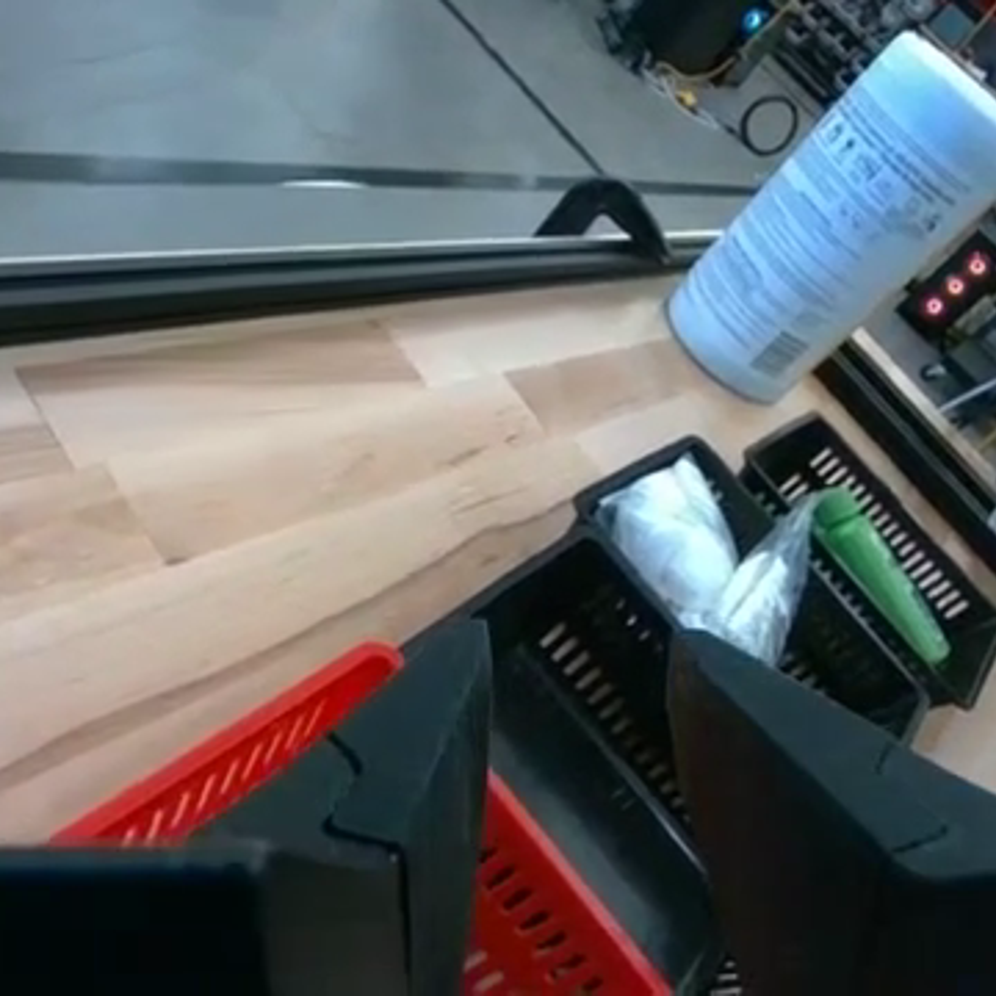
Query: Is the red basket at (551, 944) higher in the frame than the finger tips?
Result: no
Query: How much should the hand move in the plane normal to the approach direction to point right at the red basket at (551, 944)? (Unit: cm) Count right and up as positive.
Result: (0.2, -12.2)
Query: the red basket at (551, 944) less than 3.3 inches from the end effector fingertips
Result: no
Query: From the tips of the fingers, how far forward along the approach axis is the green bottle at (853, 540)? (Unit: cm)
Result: 32.2
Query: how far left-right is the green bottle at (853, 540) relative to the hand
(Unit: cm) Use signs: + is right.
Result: 16.6
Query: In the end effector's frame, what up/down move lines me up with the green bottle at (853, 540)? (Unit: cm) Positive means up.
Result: -11.5
